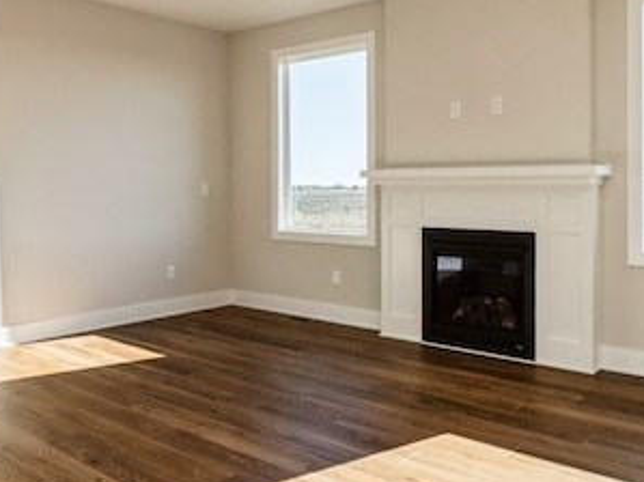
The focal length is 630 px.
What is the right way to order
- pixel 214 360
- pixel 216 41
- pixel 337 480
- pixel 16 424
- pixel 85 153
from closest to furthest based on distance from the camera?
pixel 337 480, pixel 16 424, pixel 214 360, pixel 85 153, pixel 216 41

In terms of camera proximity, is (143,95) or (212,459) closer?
(212,459)

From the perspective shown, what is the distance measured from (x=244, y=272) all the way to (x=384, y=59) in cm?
249

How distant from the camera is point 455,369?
4.16 meters

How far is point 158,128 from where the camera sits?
566cm

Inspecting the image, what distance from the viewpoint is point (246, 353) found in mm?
4507

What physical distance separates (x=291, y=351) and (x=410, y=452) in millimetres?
1815

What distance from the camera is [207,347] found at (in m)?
4.67

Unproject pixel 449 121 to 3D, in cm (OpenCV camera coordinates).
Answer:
(93, -89, 467)

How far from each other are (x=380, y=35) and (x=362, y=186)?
1262mm

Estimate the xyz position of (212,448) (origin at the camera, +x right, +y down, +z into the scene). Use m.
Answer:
(-0.50, 0.93, 2.90)

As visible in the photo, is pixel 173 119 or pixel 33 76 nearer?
pixel 33 76

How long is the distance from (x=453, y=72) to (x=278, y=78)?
1.90m

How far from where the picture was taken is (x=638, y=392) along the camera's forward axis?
3685 millimetres

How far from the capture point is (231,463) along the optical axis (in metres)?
2.75

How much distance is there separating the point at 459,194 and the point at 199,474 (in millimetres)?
2754

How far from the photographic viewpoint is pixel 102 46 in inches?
204

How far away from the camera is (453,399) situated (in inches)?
141

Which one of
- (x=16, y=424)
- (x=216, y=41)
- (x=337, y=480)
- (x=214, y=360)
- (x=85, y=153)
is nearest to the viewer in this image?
(x=337, y=480)

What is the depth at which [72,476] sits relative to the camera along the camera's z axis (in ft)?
8.55

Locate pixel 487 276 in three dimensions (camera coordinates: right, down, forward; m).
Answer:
(1.17, 0.24, 4.54)

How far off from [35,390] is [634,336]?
3.66 metres

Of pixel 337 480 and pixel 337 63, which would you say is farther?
pixel 337 63
